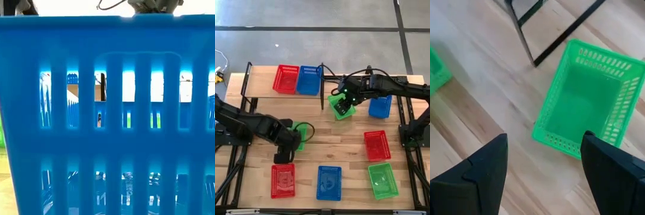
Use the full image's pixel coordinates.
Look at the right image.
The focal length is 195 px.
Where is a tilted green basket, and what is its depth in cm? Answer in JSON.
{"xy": [589, 98], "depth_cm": 31.8}
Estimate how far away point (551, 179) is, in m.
0.315
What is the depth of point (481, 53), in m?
0.352
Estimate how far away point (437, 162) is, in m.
0.342
